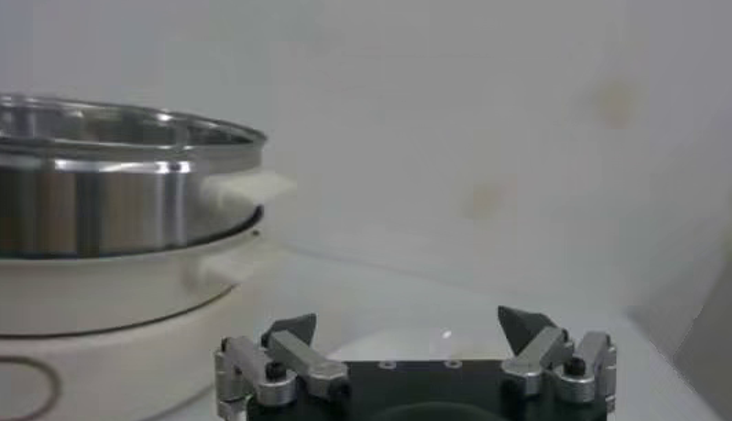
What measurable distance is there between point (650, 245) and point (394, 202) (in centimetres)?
39.2

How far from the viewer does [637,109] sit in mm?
624

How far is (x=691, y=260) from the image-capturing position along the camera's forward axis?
65.2 centimetres

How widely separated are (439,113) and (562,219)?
24.5cm

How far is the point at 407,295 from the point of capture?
69.3 cm

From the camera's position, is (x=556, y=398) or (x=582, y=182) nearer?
(x=556, y=398)

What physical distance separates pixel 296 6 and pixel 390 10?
5.80 inches

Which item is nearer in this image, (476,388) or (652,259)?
(476,388)

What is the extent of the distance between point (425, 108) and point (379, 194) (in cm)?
15.0

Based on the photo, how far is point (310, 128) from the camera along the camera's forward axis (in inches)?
28.58

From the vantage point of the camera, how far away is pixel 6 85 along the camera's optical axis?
788 millimetres

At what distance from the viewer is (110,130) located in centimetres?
51.1

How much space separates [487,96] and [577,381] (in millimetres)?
570

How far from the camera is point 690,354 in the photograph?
26.83 inches

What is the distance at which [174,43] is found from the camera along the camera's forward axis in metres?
0.742

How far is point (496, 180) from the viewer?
677 millimetres

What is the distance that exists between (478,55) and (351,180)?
26.4 centimetres

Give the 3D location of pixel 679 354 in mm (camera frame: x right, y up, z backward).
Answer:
(496, -227, -684)

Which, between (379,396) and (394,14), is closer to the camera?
(379,396)

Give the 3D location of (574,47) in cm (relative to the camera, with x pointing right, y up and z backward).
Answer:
(29.4, 23.0, -62.3)

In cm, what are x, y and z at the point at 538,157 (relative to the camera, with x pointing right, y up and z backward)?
(25.7, 7.9, -66.1)
